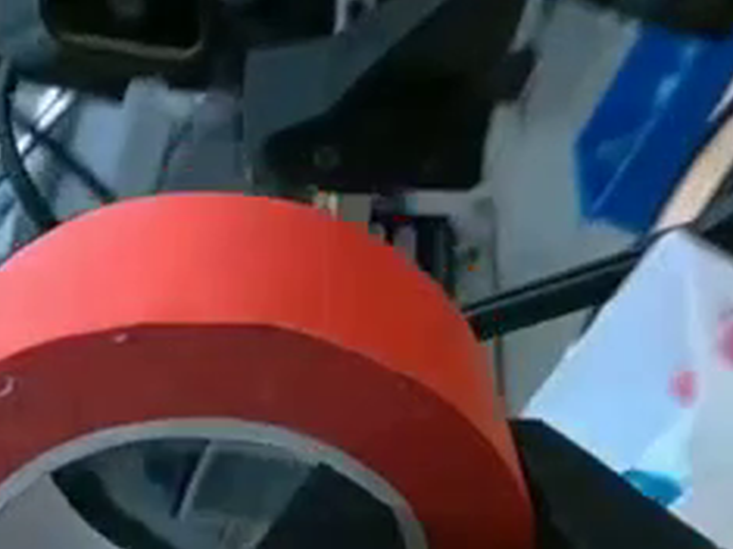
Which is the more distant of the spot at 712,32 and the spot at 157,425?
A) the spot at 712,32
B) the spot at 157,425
A
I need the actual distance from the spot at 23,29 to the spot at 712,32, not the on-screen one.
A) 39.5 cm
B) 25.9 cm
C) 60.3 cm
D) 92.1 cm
A
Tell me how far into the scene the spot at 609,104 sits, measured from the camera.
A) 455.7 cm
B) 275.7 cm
B
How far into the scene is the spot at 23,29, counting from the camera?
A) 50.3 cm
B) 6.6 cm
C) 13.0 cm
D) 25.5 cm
D
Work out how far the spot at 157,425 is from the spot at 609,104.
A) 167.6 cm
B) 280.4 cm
B
